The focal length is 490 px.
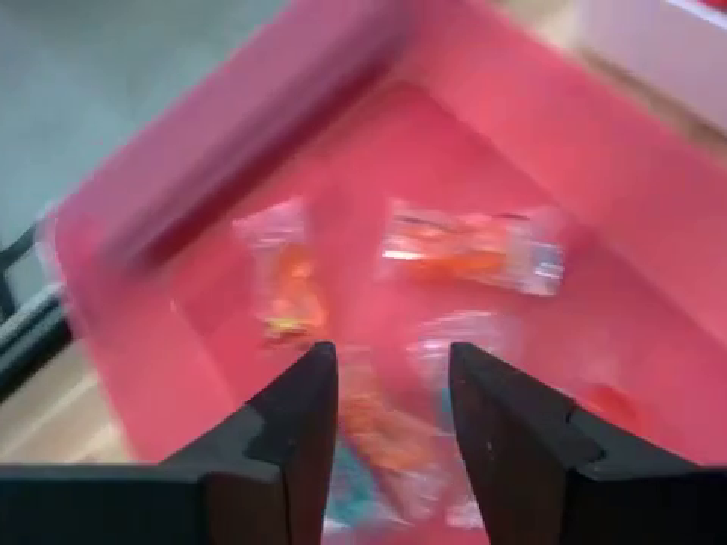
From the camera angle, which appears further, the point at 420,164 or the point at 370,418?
the point at 420,164

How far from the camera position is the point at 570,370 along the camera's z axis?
18.5 cm

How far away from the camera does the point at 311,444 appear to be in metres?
0.074

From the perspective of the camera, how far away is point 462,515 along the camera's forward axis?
17.5 centimetres

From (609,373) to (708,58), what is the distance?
0.117 metres

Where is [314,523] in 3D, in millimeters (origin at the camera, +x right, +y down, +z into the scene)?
(-8, 41, 79)

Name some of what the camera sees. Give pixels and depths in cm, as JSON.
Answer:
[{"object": "sweets", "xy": [476, 249], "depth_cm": 19.3}, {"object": "pink bin", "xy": [240, 167], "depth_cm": 24.1}]

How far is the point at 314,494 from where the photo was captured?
7.7 cm

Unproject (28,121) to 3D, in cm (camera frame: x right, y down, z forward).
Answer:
(-123.3, -55.4, 175.6)

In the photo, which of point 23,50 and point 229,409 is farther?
point 23,50

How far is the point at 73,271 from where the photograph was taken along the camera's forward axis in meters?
0.192

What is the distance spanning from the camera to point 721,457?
0.165 m

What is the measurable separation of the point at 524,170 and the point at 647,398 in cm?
10.2

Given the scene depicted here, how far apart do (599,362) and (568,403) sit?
0.400 feet

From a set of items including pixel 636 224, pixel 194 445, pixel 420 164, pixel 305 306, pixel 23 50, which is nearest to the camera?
pixel 194 445

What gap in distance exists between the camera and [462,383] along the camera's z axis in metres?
0.095

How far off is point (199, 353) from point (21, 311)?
10.9 cm

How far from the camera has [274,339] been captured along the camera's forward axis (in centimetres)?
21.6
